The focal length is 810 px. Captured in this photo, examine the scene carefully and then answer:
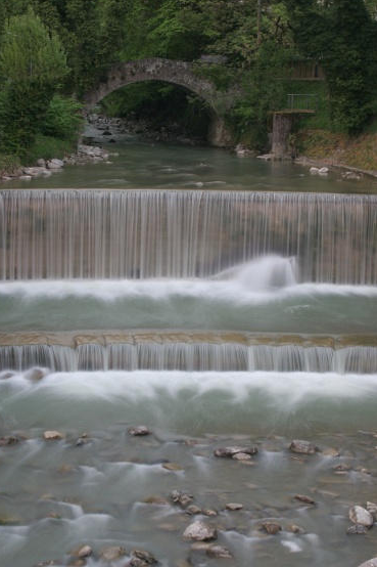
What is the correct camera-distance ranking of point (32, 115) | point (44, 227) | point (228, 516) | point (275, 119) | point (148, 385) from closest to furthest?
1. point (228, 516)
2. point (148, 385)
3. point (44, 227)
4. point (32, 115)
5. point (275, 119)

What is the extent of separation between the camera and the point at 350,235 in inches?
724

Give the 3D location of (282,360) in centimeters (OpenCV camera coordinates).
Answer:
(156, 128, 1338)

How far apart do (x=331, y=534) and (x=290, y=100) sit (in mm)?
25582

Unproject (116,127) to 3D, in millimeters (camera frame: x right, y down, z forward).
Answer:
(-4085, -8897, 45986)

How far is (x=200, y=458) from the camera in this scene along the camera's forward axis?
34.6 ft

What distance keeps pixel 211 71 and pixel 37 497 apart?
26.8m

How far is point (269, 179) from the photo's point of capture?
24.1 metres

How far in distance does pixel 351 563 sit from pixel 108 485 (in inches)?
121

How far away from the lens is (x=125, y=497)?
31.4 feet

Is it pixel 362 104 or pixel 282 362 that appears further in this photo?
pixel 362 104

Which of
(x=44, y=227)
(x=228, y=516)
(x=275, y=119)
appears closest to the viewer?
(x=228, y=516)

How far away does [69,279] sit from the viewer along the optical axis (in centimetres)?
1777

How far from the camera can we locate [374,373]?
13480 mm

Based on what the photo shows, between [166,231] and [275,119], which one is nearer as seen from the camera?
[166,231]

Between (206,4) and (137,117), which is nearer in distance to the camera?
(206,4)

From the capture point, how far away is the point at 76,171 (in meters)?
24.9

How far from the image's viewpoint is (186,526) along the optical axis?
29.4 feet

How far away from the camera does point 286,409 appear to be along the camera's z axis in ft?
39.8

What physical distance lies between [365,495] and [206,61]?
2709cm

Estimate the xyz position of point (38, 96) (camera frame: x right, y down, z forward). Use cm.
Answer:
(-459, -570, 2461)

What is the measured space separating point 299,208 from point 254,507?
33.6 ft

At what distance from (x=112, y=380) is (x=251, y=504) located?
414 cm
